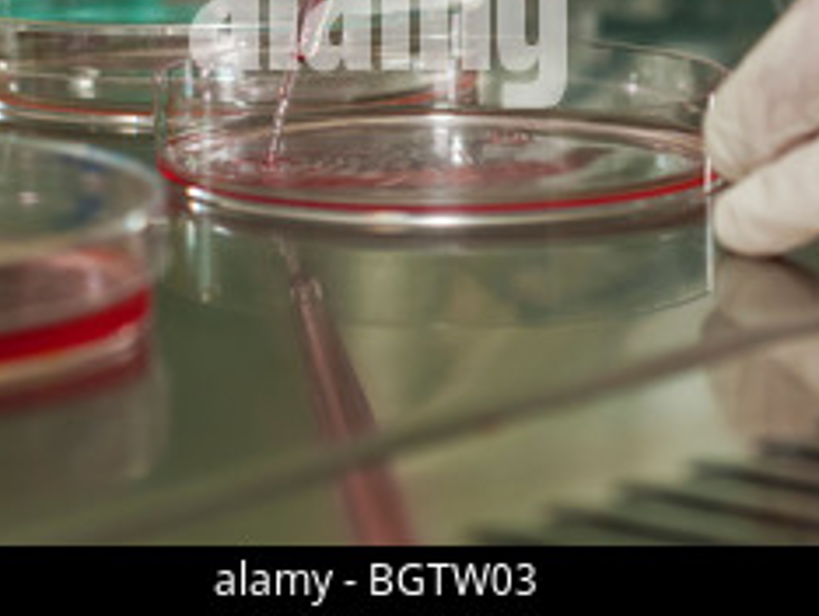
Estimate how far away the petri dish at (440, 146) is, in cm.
58.8
